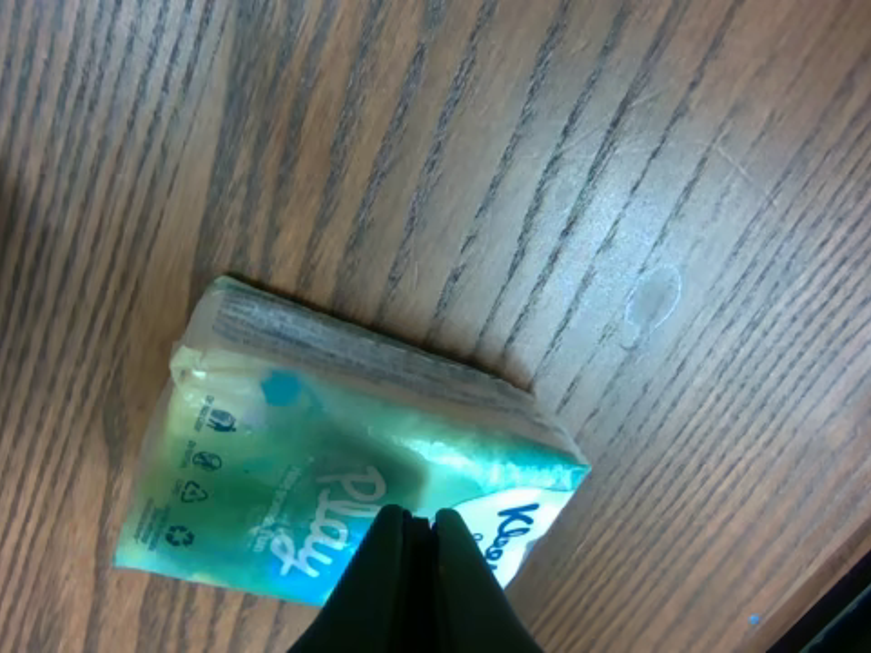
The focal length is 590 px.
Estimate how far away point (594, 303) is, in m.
0.12
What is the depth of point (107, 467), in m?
0.12
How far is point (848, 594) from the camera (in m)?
0.17
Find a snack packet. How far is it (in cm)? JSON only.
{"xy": [318, 423], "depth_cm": 9.2}
